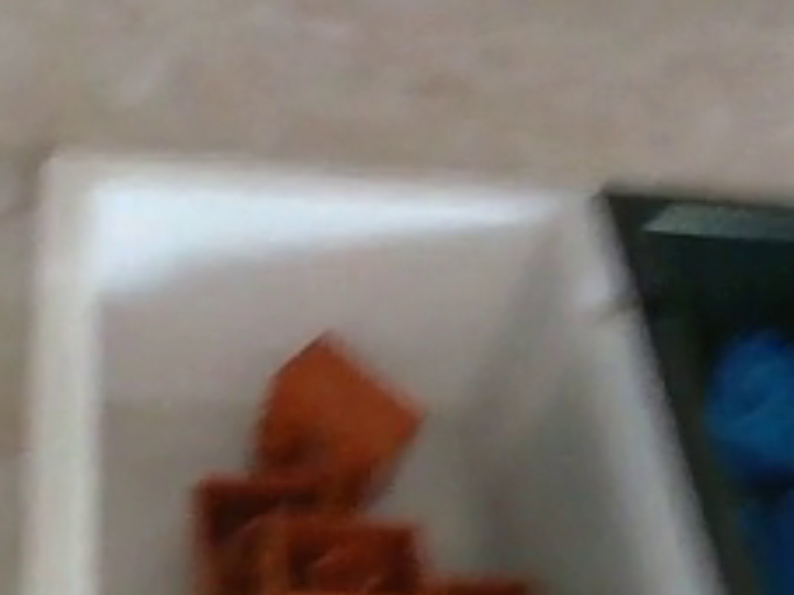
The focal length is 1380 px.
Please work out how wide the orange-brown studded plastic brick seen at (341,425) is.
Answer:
approx. 3.3 cm
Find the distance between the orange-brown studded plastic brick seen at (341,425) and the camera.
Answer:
approx. 31.0 cm
